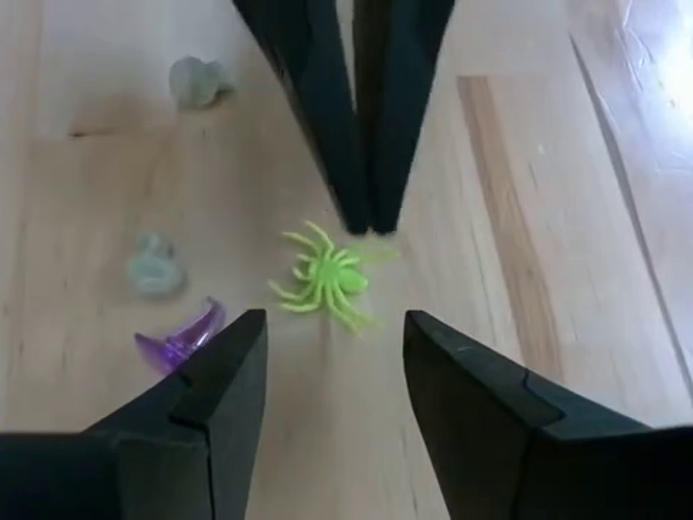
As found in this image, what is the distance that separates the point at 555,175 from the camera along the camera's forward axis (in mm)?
149

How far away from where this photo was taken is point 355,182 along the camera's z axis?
0.10m

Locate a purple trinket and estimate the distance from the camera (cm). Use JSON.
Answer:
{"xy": [182, 343], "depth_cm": 11.7}

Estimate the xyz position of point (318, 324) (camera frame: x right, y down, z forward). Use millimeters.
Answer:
(-8, 17, 125)

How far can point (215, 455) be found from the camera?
5.9 centimetres

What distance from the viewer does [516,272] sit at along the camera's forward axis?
0.451 ft

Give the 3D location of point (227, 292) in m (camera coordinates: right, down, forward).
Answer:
(-0.032, 0.009, 0.123)

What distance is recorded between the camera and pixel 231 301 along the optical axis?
0.403 ft

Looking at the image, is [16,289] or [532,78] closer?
[16,289]

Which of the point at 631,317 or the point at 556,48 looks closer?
the point at 631,317

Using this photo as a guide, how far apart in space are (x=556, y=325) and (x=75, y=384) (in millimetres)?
128

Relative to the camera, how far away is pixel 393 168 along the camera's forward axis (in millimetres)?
99

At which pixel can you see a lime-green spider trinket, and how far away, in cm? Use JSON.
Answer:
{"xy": [327, 282], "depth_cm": 12.7}

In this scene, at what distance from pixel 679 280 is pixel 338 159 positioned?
0.11 meters

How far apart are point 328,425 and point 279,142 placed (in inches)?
3.19

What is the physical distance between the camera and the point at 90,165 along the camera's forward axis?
128 millimetres

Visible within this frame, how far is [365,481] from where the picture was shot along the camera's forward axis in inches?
4.53

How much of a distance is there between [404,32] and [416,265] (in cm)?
6.3

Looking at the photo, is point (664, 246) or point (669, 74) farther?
point (669, 74)
